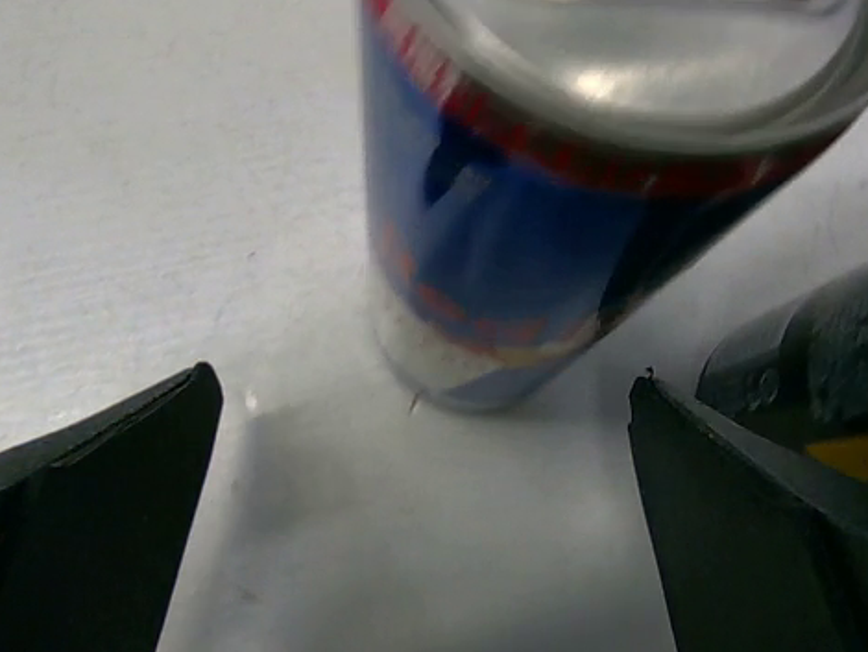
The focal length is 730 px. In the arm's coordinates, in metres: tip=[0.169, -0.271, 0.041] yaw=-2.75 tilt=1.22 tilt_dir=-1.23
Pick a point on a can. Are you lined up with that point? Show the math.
Can: at (614, 45)
Where the gripper would land if it went straight down: (421, 389)
Error right in the image ≈ 0.005 m
Error up in the image ≈ 0.008 m
Image right, in the arm's axes = (cos(yaw), sin(yaw)) = (cos(-2.75), sin(-2.75)) = (-0.924, -0.382)
Image up, in the arm's axes = (-sin(yaw), cos(yaw)) = (0.382, -0.924)
Move = error right × image right + error up × image up = 0.005 × (-0.924, -0.382) + 0.008 × (0.382, -0.924) = (-0.002, -0.009) m
New position = tip + move = (0.169, -0.271) + (-0.002, -0.009) = (0.167, -0.280) m
Length of the move = √((-0.002)² + (-0.009)²) = 0.009 m
Lined up (within 0.02 m)? 0.009 < 0.02, so yes
